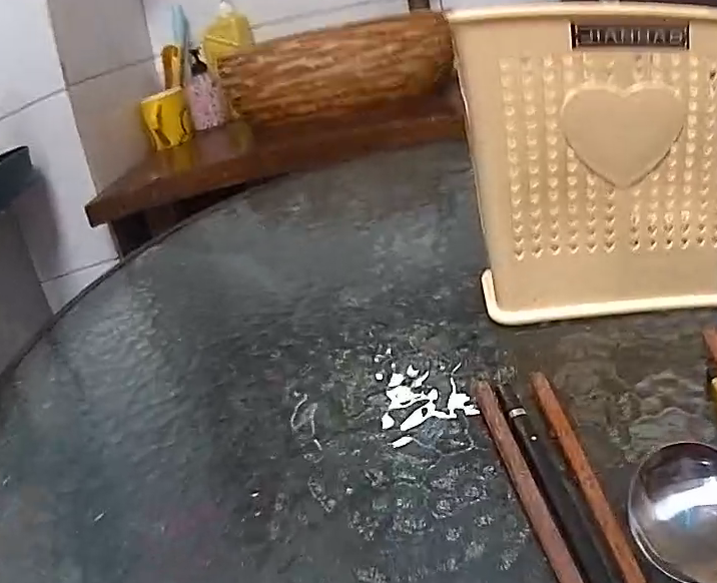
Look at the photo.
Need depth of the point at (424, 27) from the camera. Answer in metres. 0.845 metres
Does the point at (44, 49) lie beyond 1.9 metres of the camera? No
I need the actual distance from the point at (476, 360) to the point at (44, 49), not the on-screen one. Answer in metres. 0.883 metres
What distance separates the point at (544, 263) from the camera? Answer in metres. 0.292 metres
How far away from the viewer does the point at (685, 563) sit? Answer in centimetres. 15.0 centimetres
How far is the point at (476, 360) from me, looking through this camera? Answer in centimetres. 28.6 centimetres
